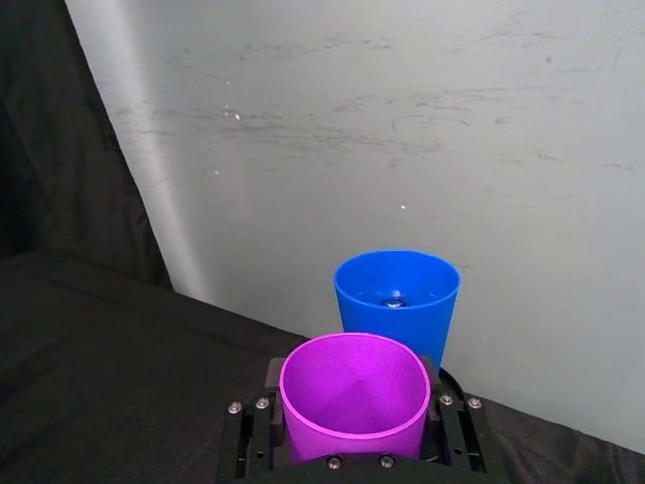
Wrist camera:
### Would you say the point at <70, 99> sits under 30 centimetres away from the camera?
No.

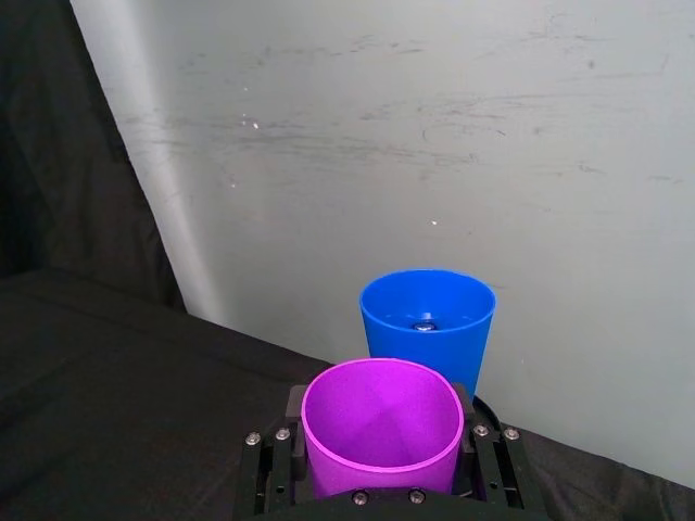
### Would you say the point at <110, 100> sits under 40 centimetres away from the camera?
No.

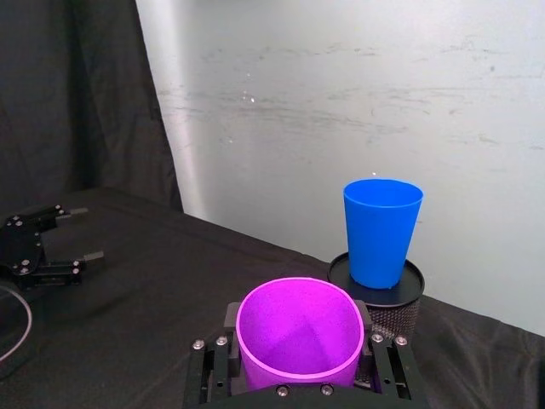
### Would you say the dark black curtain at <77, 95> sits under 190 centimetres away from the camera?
Yes.

